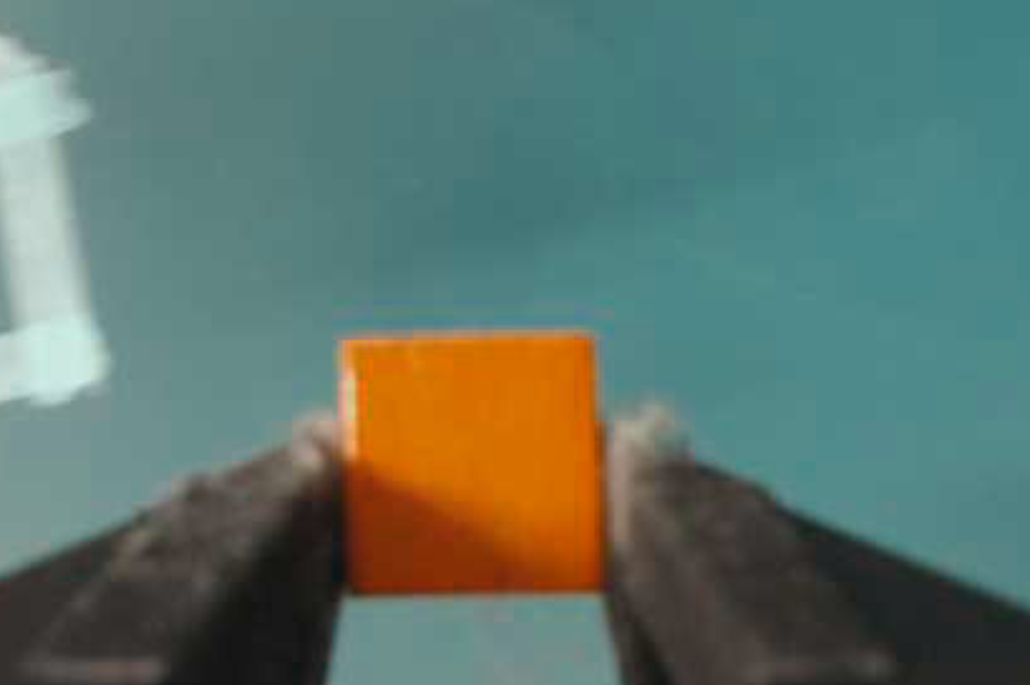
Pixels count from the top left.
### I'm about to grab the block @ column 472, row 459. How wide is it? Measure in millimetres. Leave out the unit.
24

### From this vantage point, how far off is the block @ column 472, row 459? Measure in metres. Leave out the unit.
0.152

